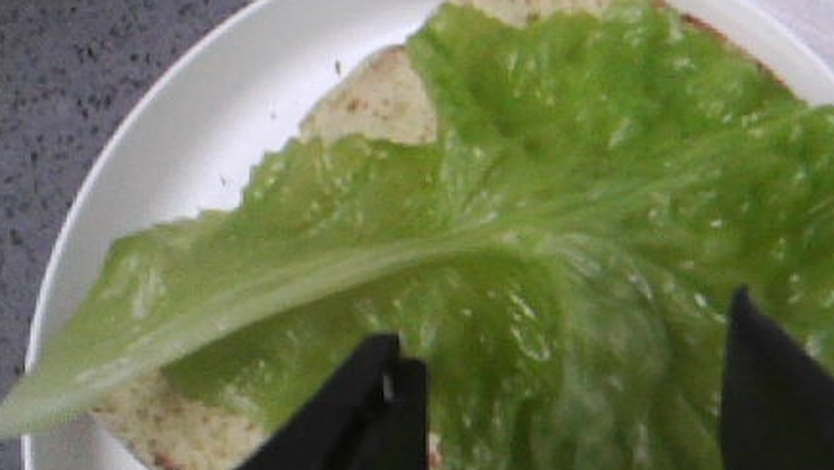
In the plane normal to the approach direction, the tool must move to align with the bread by 7.4 cm to the left and 4.8 cm down.
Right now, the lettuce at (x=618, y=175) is 7.3 cm from the gripper tips.
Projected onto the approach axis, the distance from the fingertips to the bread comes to 5.3 cm.
